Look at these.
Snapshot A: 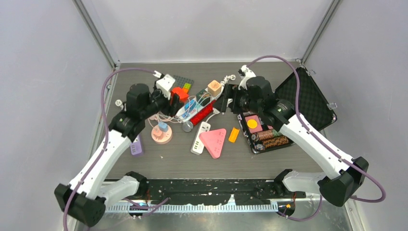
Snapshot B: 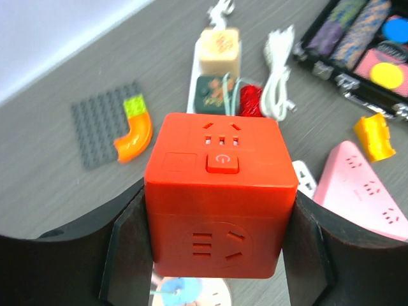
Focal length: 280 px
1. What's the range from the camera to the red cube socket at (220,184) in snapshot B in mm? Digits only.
100
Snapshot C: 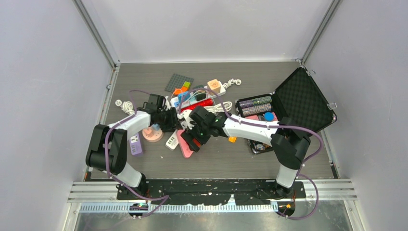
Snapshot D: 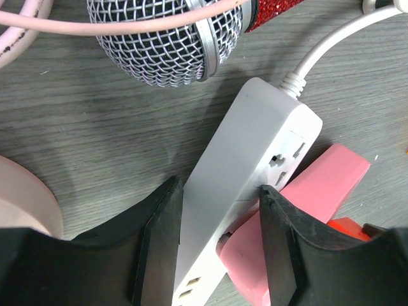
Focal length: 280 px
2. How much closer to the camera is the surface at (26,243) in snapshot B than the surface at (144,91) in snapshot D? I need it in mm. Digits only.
90
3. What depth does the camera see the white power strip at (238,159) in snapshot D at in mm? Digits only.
137
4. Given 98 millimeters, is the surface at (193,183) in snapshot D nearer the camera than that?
no
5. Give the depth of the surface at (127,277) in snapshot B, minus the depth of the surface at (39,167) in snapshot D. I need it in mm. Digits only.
-44
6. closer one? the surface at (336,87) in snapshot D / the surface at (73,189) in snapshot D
surface at (73,189) in snapshot D
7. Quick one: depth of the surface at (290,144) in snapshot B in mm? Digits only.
429
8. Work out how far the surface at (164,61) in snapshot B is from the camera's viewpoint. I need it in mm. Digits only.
523
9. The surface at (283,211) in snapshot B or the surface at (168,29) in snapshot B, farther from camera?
surface at (168,29) in snapshot B
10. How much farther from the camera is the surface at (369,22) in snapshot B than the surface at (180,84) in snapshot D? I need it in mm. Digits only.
330
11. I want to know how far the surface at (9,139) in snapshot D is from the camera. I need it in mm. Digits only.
121
